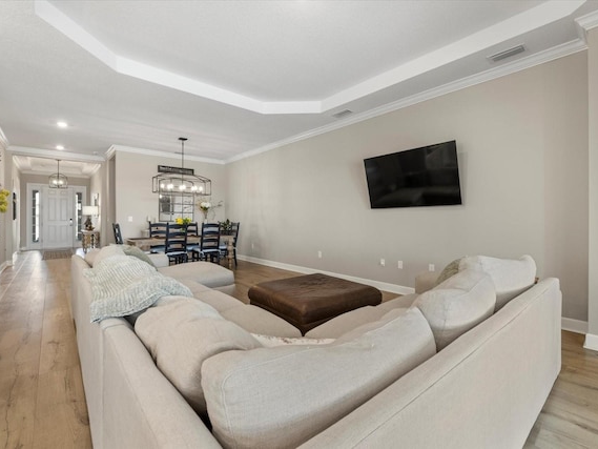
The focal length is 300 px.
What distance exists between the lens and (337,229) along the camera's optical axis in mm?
5202

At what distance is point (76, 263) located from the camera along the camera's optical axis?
261cm

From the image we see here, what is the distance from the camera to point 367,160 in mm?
4444

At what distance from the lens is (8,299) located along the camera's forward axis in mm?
4081

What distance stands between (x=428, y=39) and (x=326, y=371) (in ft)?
11.4

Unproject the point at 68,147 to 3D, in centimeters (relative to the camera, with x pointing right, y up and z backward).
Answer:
(-526, 176, -712)

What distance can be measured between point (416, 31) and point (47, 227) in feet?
40.5

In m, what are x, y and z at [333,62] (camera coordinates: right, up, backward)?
(0.41, 1.88, -3.51)

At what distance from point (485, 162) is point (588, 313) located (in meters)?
1.76

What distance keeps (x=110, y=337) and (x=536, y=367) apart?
1891 mm

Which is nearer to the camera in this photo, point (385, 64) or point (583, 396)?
point (583, 396)

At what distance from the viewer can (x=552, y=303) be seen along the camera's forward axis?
5.60 ft

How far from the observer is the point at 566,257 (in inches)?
113

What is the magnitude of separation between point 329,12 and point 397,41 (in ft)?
2.81

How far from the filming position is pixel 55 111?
472 centimetres

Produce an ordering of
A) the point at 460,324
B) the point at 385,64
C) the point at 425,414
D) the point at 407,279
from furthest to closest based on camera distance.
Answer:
the point at 407,279
the point at 385,64
the point at 460,324
the point at 425,414

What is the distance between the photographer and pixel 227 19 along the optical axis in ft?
9.03

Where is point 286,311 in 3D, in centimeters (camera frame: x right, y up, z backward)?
(-10, -71, -246)

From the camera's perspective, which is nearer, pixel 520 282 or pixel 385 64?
pixel 520 282

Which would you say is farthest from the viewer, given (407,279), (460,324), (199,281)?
(407,279)

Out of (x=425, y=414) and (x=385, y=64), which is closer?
(x=425, y=414)

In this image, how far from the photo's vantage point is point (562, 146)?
289 centimetres

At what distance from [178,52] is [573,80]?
4013 millimetres
